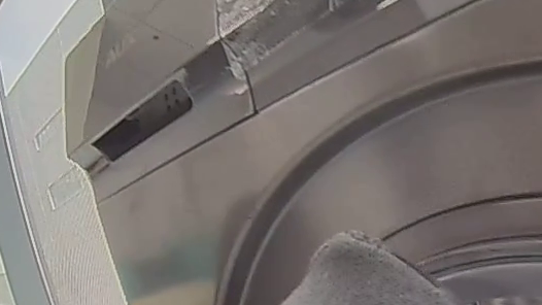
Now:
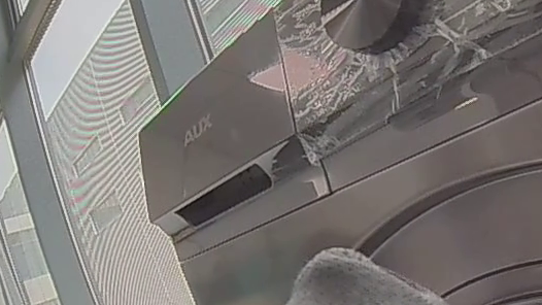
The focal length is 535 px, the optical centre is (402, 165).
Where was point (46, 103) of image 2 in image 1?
[8, 69]
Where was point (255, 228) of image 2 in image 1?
[173, 158]
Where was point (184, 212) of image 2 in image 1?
[101, 143]
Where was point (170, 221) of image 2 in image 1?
[86, 153]
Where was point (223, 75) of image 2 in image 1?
out of view
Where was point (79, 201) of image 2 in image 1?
[32, 166]
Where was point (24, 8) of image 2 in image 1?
out of view
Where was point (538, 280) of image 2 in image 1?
[491, 221]
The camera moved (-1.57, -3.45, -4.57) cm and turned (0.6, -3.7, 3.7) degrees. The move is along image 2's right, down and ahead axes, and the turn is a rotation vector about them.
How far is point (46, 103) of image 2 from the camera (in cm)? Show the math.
Same point in image 1: (8, 69)
Lens distortion: too large to triangulate
Depth by eye ~ 227.4 cm
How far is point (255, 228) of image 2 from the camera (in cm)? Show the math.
Same point in image 1: (173, 158)
Lens distortion: too large to triangulate
Depth by eye ~ 35.6 cm
